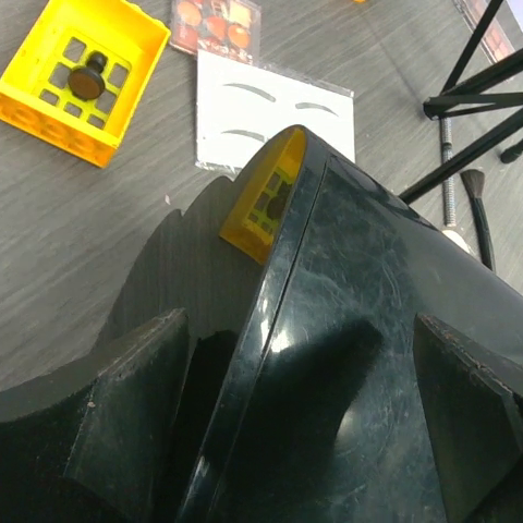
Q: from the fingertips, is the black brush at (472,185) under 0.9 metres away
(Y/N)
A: Y
